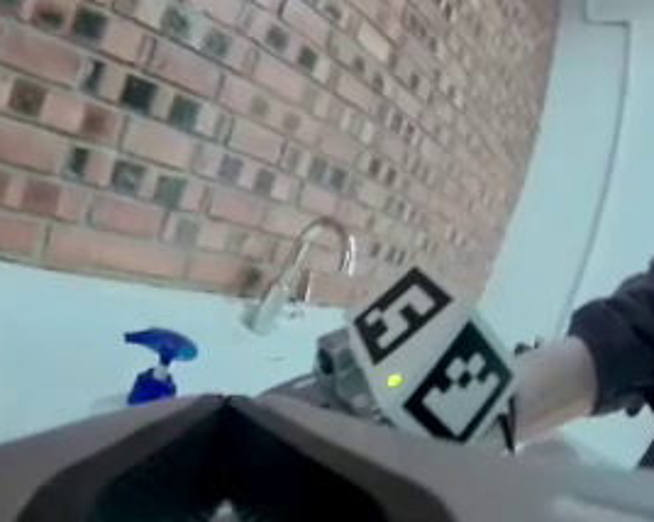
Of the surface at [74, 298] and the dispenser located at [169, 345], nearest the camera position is the dispenser located at [169, 345].
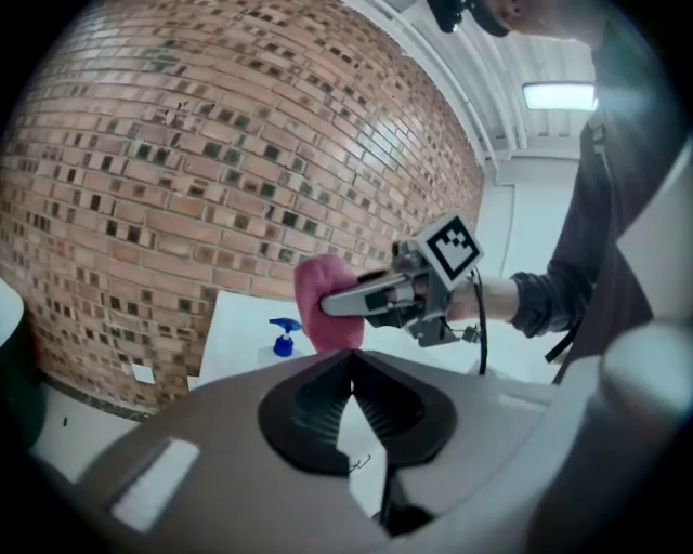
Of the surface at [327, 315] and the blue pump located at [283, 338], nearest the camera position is the surface at [327, 315].
